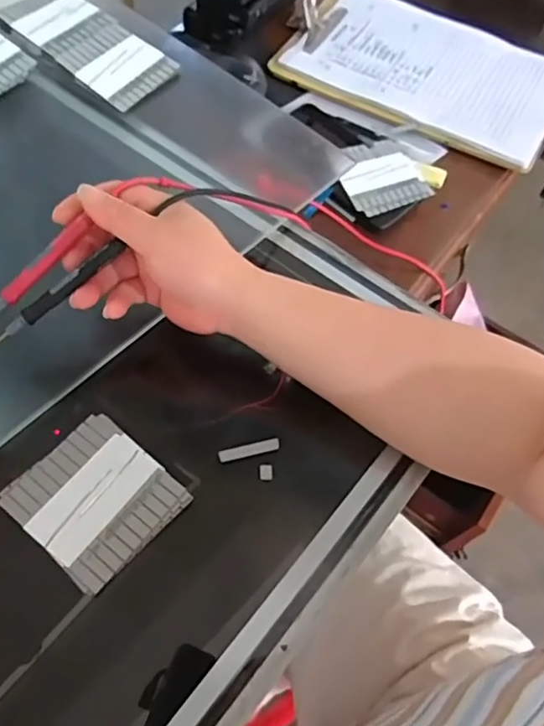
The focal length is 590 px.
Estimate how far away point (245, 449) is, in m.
0.363
